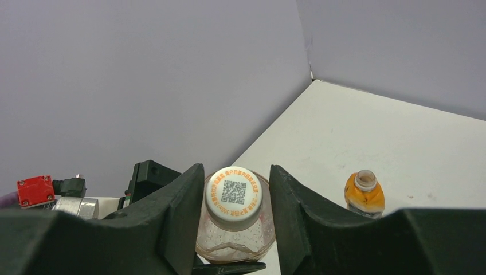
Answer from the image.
**Does the orange bottle near x=363, y=192 sit sideways between the printed code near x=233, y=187 and the image's right edge?**
yes

**If the arm must grab whichever item is horizontally nearer the right edge of the image, which does it take, the printed code or the orange bottle near x=363, y=192?**
the orange bottle

